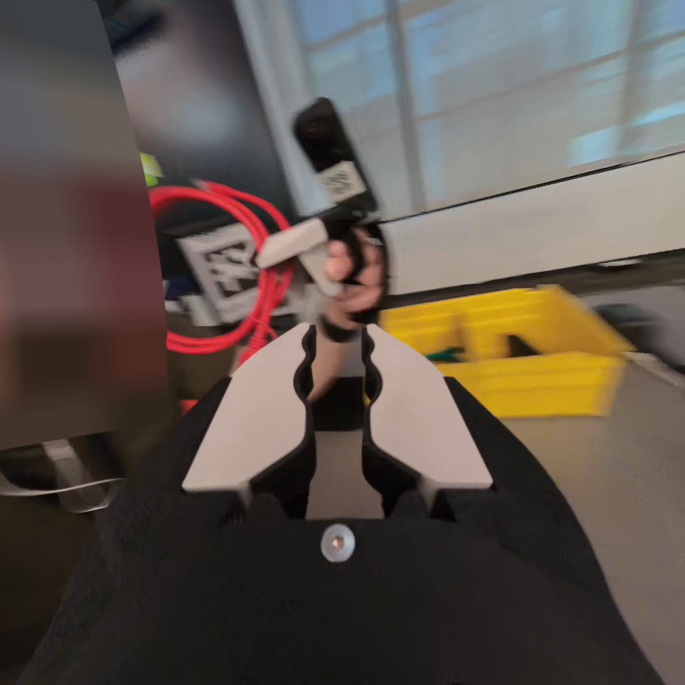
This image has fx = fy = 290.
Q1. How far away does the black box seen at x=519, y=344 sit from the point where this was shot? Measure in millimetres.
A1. Its depth is about 435 millimetres.

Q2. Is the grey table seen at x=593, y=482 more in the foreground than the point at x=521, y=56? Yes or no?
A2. Yes

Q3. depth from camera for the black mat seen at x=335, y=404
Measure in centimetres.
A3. 49.0 centimetres or so.

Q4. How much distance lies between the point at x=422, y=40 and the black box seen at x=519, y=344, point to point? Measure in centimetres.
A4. That's roughly 282.2 centimetres.

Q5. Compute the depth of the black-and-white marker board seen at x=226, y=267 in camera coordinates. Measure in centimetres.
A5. Its depth is about 87.8 centimetres.

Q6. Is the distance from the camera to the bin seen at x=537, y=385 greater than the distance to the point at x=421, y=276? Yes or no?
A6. No

